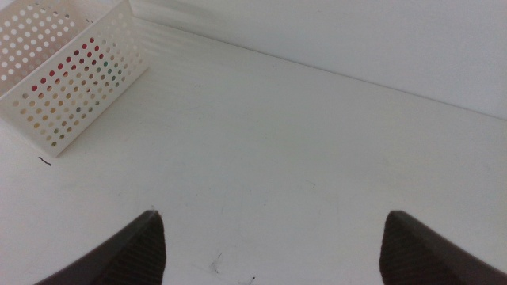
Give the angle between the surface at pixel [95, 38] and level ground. 85°.
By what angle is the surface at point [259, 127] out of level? 0°.
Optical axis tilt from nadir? 35°.
